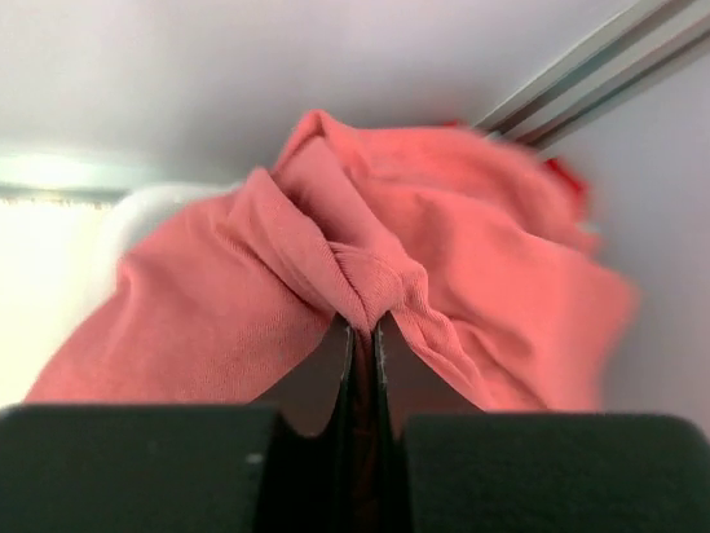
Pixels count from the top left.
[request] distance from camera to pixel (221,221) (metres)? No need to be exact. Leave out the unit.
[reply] 0.17
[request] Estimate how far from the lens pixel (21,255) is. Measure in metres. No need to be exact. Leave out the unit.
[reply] 0.31
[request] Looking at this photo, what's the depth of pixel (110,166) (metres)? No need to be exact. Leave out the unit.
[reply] 0.35
